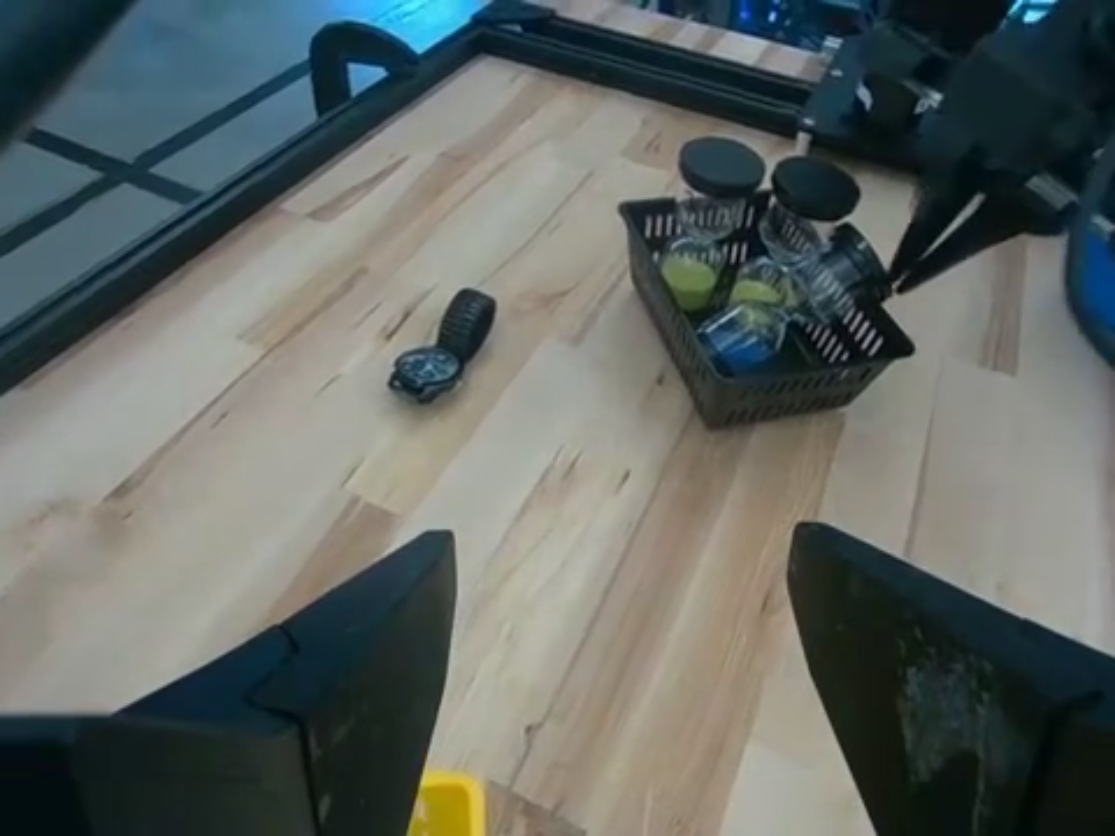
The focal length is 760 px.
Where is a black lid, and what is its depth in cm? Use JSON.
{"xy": [721, 163], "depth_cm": 39.7}
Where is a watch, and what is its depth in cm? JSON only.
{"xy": [426, 368], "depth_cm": 39.9}
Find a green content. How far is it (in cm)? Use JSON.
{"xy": [688, 275], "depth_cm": 43.7}
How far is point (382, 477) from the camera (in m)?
0.37
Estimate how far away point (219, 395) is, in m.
0.40
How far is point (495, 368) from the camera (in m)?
0.43
